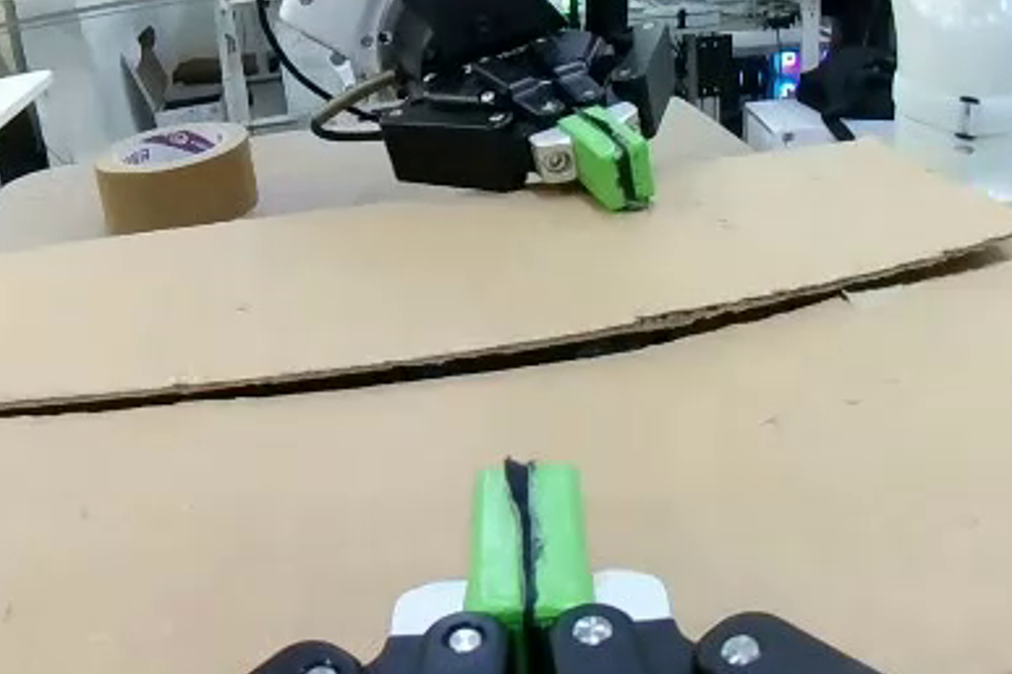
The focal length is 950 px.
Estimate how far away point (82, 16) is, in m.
3.612
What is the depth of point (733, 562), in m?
0.148
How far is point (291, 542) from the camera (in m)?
0.164
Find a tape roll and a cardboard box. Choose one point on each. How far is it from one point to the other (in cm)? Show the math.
Tape roll: pixel (171, 176), depth ≈ 59.1 cm
Cardboard box: pixel (879, 434), depth ≈ 17.6 cm
Gap in the image plane ≈ 28.4 cm
Depth gap = 59.1 − 17.6 = 41.5 cm
Distance = √(gap in the image plane² + depth gap²) = √(28.4² + 41.5²) = 50.3 cm
